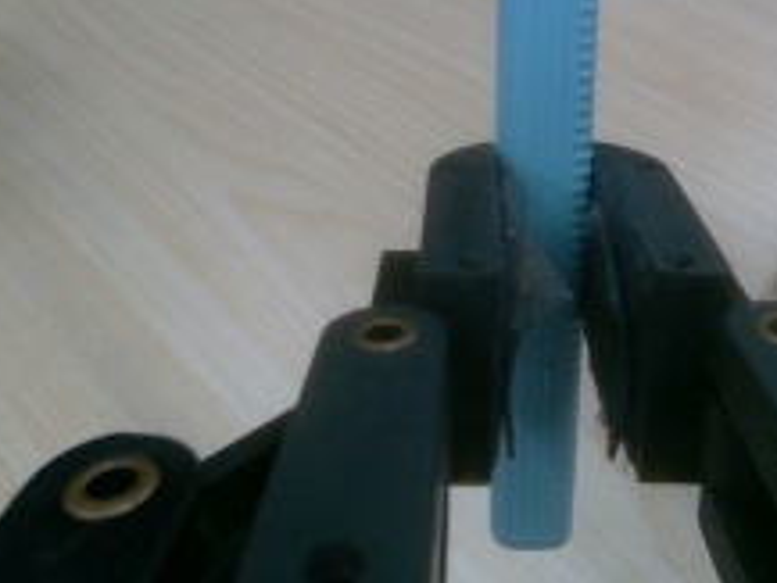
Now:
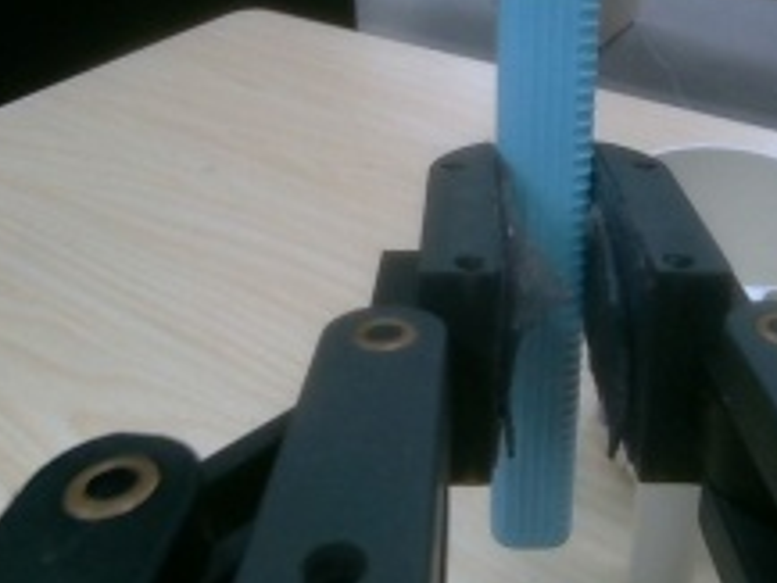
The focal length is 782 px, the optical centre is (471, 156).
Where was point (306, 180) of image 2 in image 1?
out of view
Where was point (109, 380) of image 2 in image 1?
[269, 167]
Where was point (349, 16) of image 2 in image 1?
out of view
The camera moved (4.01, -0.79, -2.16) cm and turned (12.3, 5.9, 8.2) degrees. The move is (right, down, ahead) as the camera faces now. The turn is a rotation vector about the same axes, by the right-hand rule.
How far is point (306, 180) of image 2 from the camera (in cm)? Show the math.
Same point in image 1: out of view, so can't triangulate
Depth by eye ~ 41.8 cm
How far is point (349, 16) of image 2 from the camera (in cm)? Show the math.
Same point in image 1: out of view, so can't triangulate
Depth by eye ~ 138.1 cm
